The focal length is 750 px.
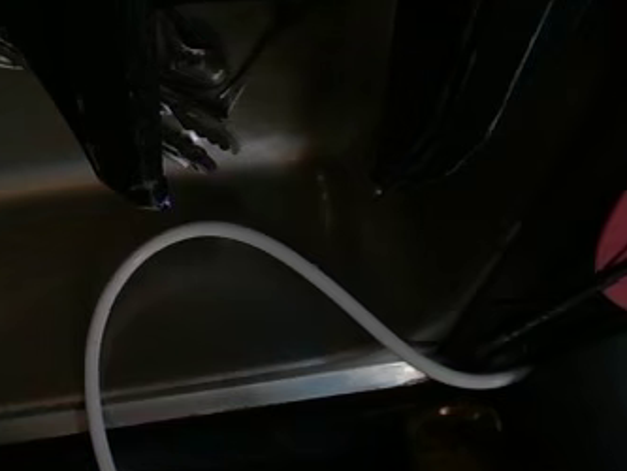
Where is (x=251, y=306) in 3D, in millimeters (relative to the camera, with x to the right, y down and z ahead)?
(-46, 52, 539)

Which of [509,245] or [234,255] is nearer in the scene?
[509,245]

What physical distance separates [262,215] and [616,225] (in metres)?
0.293

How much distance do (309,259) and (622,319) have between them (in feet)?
0.662

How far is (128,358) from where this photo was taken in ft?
1.681

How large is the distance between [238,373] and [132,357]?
0.252ft

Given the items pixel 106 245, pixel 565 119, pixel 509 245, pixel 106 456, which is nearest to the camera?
pixel 565 119

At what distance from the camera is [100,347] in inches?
20.18

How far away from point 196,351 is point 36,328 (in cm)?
11.8

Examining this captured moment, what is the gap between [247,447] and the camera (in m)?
0.556

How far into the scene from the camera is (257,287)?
0.546m

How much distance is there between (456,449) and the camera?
56.1cm

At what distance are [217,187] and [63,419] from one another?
0.689ft

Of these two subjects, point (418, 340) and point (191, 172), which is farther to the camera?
point (191, 172)

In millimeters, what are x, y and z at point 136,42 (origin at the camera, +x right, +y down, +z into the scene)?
(-18, -20, 77)

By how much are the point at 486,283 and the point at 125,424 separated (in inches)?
10.26

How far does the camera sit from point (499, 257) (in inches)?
15.17

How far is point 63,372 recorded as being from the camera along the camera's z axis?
49.8 cm

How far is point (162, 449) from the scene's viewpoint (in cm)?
53.0

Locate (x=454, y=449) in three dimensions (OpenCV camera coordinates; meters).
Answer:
(0.104, 0.160, 0.560)

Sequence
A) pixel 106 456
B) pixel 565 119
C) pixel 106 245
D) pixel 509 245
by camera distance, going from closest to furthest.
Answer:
pixel 565 119 < pixel 509 245 < pixel 106 456 < pixel 106 245

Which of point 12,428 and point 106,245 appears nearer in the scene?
point 12,428

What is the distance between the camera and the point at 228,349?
0.521 m
